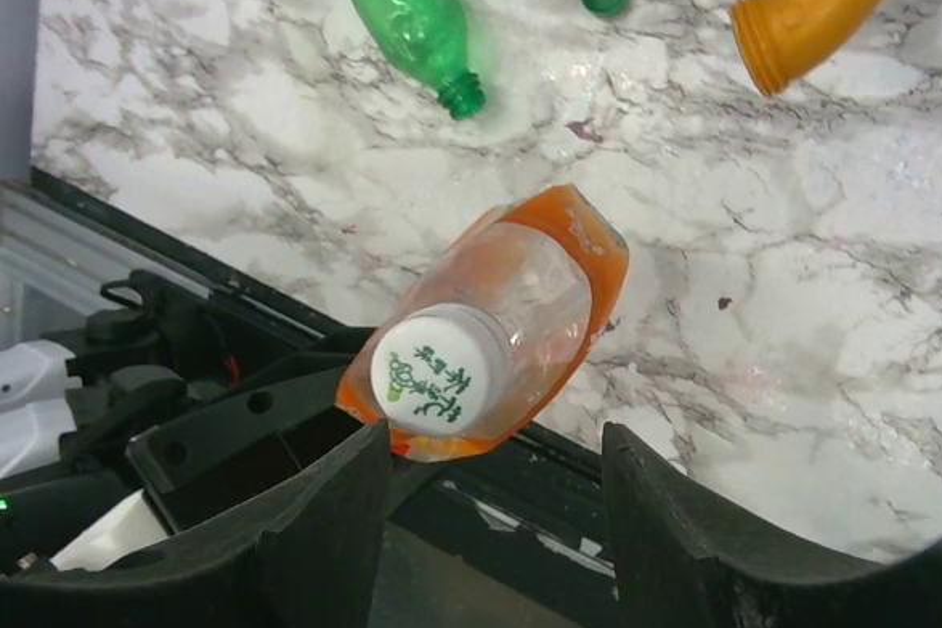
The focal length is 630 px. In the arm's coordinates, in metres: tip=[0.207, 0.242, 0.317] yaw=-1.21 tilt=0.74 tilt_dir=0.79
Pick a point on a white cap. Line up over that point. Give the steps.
White cap: at (443, 360)
Spot straight below the gripper: (561, 385)
Gap right in the image ~ -0.008 m
Gap up in the image ~ 0.020 m
Image right, in the arm's axes = (cos(yaw), sin(yaw)) = (cos(-1.21), sin(-1.21)) = (0.353, -0.936)
Image up, in the arm's axes = (-sin(yaw), cos(yaw)) = (0.936, 0.353)
Move = gap right * image right + gap up * image up = -0.008 * (0.353, -0.936) + 0.020 * (0.936, 0.353) = (0.016, 0.015) m
New position = tip + move = (0.207, 0.242) + (0.016, 0.015) = (0.223, 0.257) m
Length of the move = sqrt(0.016**2 + 0.015**2) = 0.022 m
Lined up already (within 0.02 m)? 0.022 >= 0.02, so no
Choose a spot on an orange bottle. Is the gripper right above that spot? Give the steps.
Orange bottle: at (490, 334)
Spot straight below the gripper: (561, 385)
Gap right in the image ~ -0.003 m
Gap up in the image ~ 0.024 m
Image right, in the arm's axes = (cos(yaw), sin(yaw)) = (cos(-1.21), sin(-1.21)) = (0.353, -0.936)
Image up, in the arm's axes = (-sin(yaw), cos(yaw)) = (0.936, 0.353)
Move = gap right * image right + gap up * image up = -0.003 * (0.353, -0.936) + 0.024 * (0.936, 0.353) = (0.021, 0.011) m
New position = tip + move = (0.207, 0.242) + (0.021, 0.011) = (0.228, 0.253) m
Length of the move = sqrt(0.021**2 + 0.011**2) = 0.024 m
Lined up (within 0.02 m)? 0.024 >= 0.02, so no
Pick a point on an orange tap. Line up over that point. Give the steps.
Orange tap: at (790, 26)
Spot straight below the gripper: (561, 385)
Gap right in the image ~ 0.060 m
Gap up in the image ~ 0.084 m
Image right, in the arm's axes = (cos(yaw), sin(yaw)) = (cos(-1.21), sin(-1.21)) = (0.353, -0.936)
Image up, in the arm's axes = (-sin(yaw), cos(yaw)) = (0.936, 0.353)
Move = gap right * image right + gap up * image up = 0.060 * (0.353, -0.936) + 0.084 * (0.936, 0.353) = (0.100, -0.027) m
New position = tip + move = (0.207, 0.242) + (0.100, -0.027) = (0.307, 0.215) m
Length of the move = sqrt(0.100**2 + (-0.027)**2) = 0.104 m
Lined up already (within 0.02 m)? 0.104 >= 0.02, so no
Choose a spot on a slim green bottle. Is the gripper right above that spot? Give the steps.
Slim green bottle: at (411, 13)
Spot straight below the gripper: (561, 385)
Gap right in the image ~ -0.156 m
Gap up in the image ~ 0.180 m
Image right, in the arm's axes = (cos(yaw), sin(yaw)) = (cos(-1.21), sin(-1.21)) = (0.353, -0.936)
Image up, in the arm's axes = (-sin(yaw), cos(yaw)) = (0.936, 0.353)
Move = gap right * image right + gap up * image up = -0.156 * (0.353, -0.936) + 0.180 * (0.936, 0.353) = (0.113, 0.210) m
New position = tip + move = (0.207, 0.242) + (0.113, 0.210) = (0.320, 0.452) m
Length of the move = sqrt(0.113**2 + 0.210**2) = 0.238 m
Lined up (within 0.02 m)? 0.238 >= 0.02, so no
